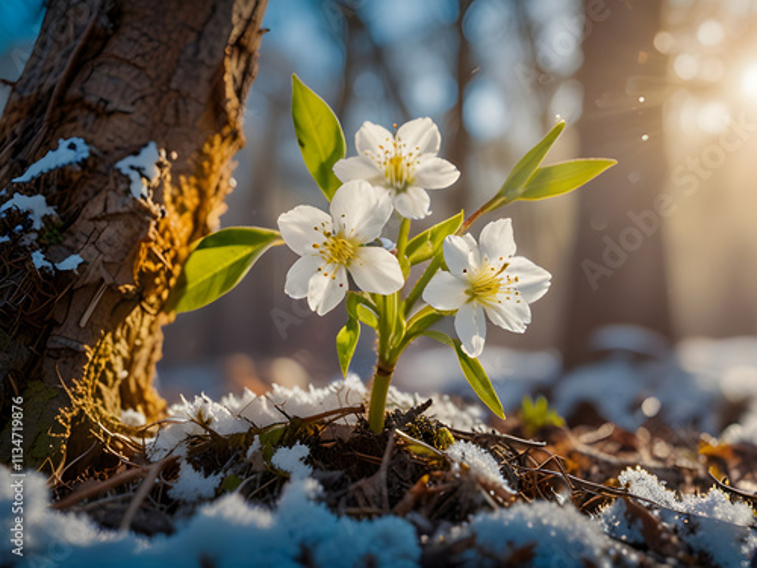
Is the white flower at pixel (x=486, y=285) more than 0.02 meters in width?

Yes.

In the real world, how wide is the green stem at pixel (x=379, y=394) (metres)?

Around 0.004 meters across.

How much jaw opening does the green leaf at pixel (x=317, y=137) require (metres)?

Best guess: 0.014 meters.

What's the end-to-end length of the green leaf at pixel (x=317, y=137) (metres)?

Roughly 0.040 meters at its longest.

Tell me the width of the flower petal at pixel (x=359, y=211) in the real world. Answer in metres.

Roughly 0.016 meters.

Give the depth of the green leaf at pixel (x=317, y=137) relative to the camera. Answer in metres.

It's 0.190 meters away.

